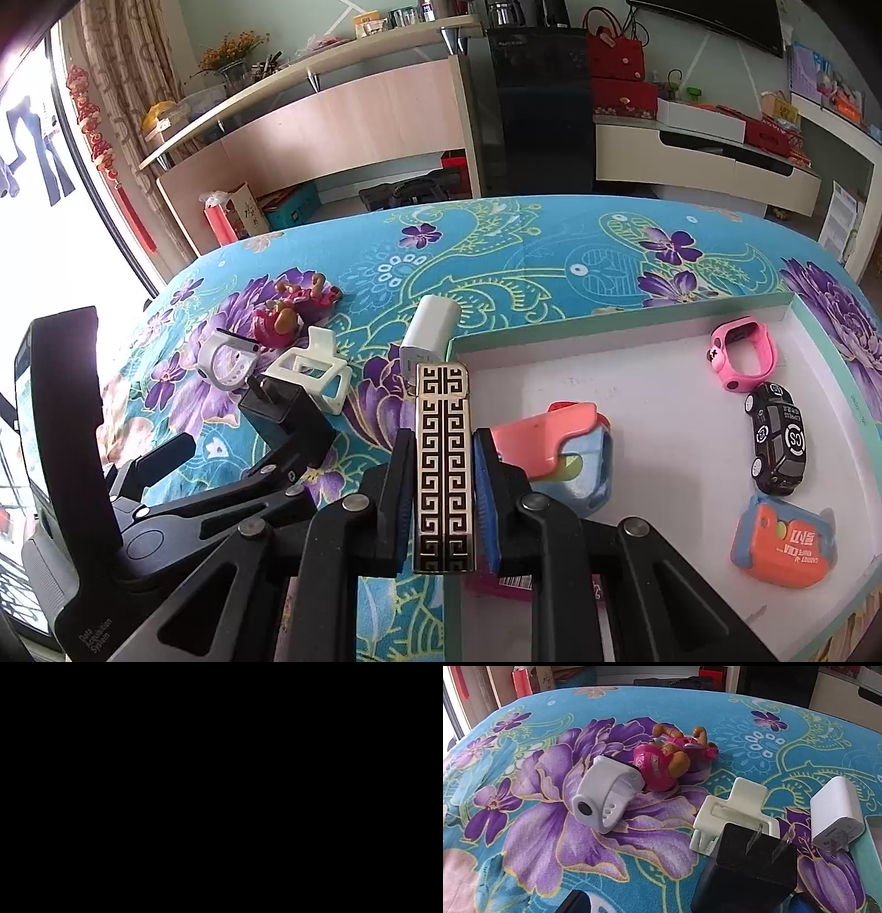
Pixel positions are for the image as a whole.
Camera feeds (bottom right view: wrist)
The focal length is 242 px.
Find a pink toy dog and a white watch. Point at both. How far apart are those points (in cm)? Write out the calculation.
Pink toy dog: pixel (668, 761), depth ≈ 17.4 cm
White watch: pixel (605, 796), depth ≈ 12.7 cm
Difference across the image ≈ 4.4 cm
Depth difference = 17.4 - 12.7 = 4.7 cm
Distance = √(difference across the image² + depth difference²) = √(4.4² + 4.7²) = 6.4 cm
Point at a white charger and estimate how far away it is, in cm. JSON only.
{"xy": [837, 816], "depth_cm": 14.2}
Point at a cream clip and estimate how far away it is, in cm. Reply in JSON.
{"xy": [734, 816], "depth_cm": 14.8}
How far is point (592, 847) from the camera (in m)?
0.156
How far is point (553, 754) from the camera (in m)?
0.217
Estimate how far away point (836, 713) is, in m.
1.057
